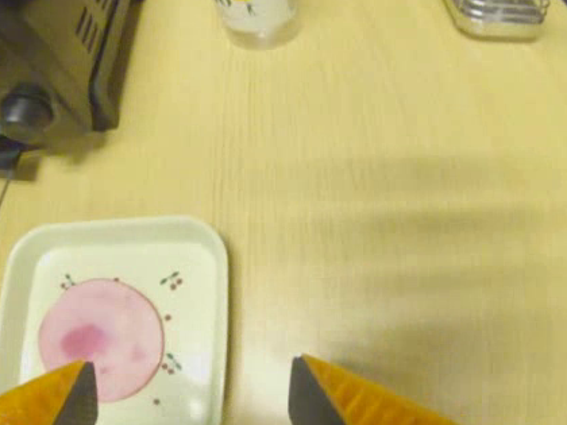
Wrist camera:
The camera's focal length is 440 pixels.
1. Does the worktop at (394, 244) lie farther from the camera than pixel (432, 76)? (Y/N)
N.
